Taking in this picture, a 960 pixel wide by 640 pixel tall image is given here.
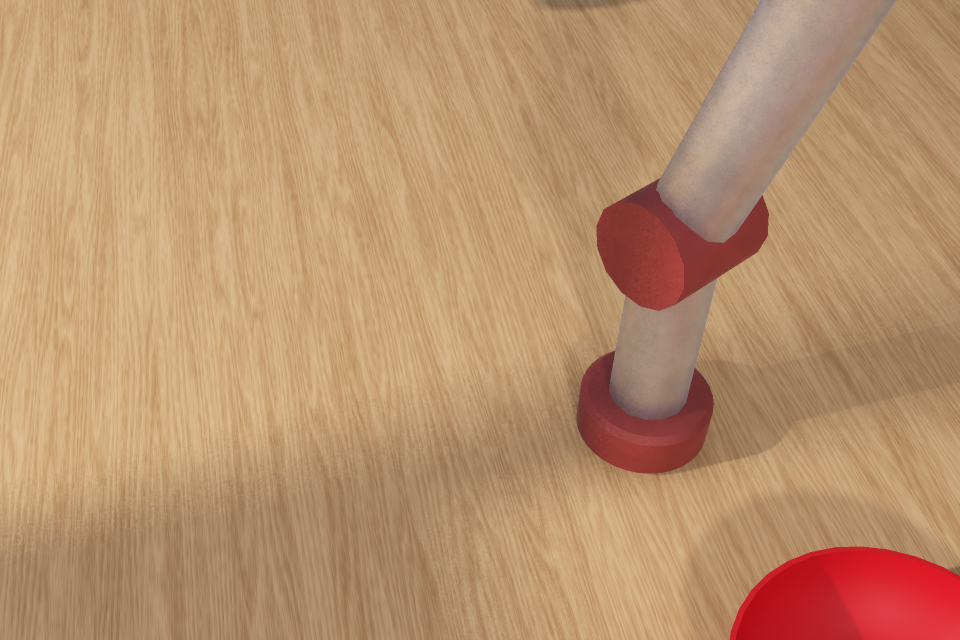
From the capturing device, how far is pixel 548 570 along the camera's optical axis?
66.6cm

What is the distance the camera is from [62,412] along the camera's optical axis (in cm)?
73.7

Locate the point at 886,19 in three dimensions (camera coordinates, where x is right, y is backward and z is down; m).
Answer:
(0.416, -1.158, -0.307)

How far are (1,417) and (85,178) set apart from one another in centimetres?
25.5

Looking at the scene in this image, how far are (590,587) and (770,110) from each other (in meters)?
0.296

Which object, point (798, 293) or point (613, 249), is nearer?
point (613, 249)

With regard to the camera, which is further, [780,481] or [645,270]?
[780,481]

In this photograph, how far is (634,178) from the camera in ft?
3.102

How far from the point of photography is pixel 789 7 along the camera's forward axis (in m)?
0.482

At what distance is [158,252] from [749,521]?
47.1 centimetres

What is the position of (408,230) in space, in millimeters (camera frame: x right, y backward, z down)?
(-56, -885, -70)

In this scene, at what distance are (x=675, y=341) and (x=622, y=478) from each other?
4.24 inches

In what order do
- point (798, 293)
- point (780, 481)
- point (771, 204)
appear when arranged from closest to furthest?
point (780, 481), point (798, 293), point (771, 204)

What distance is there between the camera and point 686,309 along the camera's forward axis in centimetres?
64.2

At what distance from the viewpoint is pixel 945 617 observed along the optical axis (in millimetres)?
622

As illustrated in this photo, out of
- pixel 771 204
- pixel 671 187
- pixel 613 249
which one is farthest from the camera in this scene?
pixel 771 204

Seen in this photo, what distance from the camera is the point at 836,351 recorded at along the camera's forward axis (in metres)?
0.808

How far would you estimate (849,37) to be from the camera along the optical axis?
48.2cm

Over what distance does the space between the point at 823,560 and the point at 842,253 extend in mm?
335

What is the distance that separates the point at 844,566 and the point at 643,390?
152 millimetres

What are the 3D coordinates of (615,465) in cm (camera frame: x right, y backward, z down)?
(8.6, -71.8, 9.2)

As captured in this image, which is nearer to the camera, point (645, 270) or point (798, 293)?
point (645, 270)

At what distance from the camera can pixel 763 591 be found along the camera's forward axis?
0.608m
